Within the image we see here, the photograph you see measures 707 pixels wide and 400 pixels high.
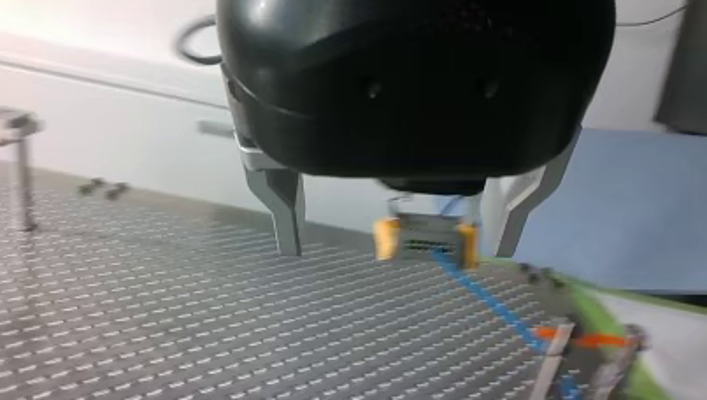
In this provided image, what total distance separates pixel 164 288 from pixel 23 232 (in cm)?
16.0

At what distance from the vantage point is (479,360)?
1.460 ft

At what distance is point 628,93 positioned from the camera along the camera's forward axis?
1156mm

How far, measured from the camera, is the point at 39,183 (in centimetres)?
61.3

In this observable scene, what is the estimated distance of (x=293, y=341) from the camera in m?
0.419

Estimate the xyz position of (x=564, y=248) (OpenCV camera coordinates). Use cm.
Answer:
(29.6, 6.8, 74.8)

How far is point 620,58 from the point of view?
1.136m

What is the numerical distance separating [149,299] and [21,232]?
16.5cm

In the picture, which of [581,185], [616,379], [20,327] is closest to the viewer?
[616,379]

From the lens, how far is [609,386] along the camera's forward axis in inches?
7.24

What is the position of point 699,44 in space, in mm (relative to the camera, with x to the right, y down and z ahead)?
(699, -314, 1084)

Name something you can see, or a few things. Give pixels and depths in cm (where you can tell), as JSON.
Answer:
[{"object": "clip post", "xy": [548, 369]}, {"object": "held connector", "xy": [427, 235], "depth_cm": 33.4}]

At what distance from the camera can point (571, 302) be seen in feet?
1.950

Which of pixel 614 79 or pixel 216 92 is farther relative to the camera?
pixel 614 79

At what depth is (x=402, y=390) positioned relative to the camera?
0.387 metres

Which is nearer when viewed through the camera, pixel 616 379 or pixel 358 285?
pixel 616 379

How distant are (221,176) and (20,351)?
75.8 centimetres

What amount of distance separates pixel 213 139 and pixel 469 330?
752 mm
